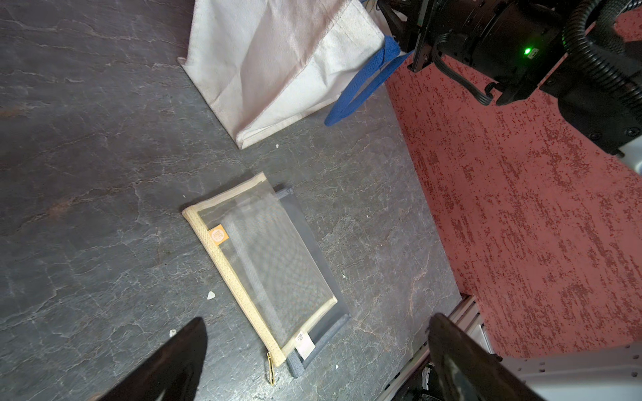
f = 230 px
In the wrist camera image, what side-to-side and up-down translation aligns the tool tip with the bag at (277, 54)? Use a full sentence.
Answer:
To point right at the bag at (277, 54), I need to shift 4.6 centimetres to the left and 10.9 centimetres up.
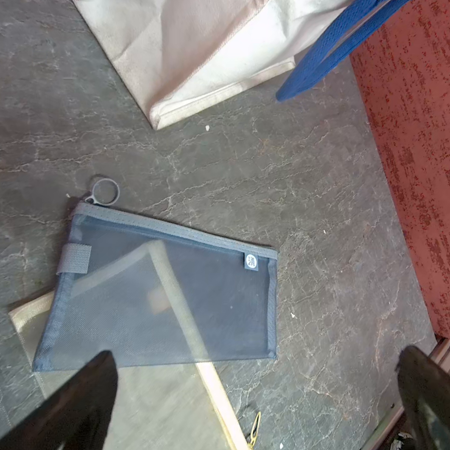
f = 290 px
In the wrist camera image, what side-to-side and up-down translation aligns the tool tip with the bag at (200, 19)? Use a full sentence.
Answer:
To point right at the bag at (200, 19), I need to shift 4.8 centimetres to the left and 10.6 centimetres up.
